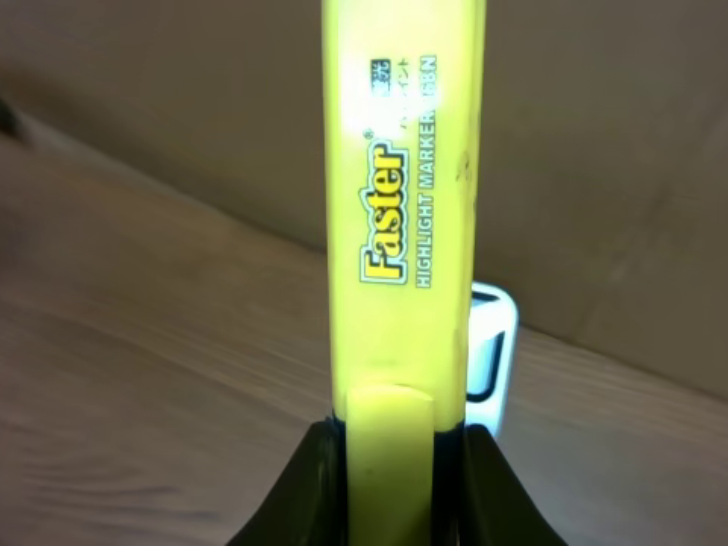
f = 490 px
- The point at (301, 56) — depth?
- 41.1 centimetres.
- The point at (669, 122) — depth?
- 25.3 centimetres.
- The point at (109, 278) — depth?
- 54.9 centimetres.
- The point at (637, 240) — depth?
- 32.4 centimetres.
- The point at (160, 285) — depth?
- 53.7 centimetres.
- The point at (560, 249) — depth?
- 36.7 centimetres.
